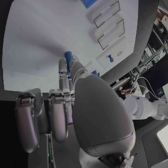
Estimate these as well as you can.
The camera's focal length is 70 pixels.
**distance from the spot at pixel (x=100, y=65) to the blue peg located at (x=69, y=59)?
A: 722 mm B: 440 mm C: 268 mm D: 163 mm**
D

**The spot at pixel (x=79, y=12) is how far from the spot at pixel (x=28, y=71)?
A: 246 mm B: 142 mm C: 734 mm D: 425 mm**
B

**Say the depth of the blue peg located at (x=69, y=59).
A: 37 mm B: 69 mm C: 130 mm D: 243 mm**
C

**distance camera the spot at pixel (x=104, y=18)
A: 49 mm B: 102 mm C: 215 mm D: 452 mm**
B

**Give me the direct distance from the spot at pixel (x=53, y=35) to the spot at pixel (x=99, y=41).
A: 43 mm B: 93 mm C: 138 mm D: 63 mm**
B

